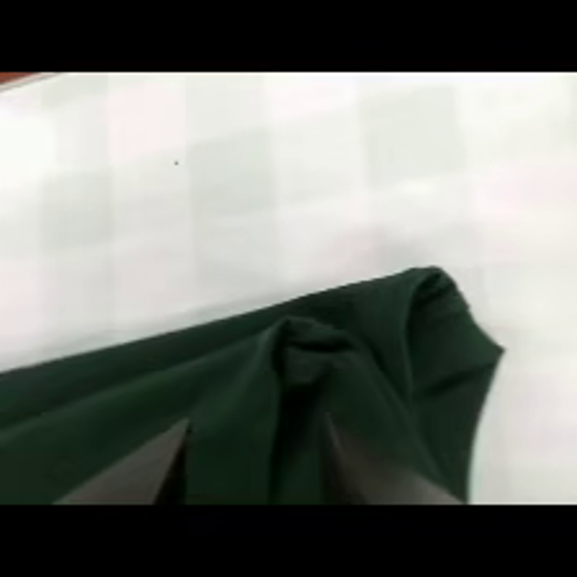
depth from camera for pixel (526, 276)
9.2 in
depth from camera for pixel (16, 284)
12.1 in
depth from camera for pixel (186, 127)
11.7 in
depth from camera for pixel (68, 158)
12.4 in
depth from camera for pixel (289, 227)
10.6 in
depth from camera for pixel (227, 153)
11.3 in
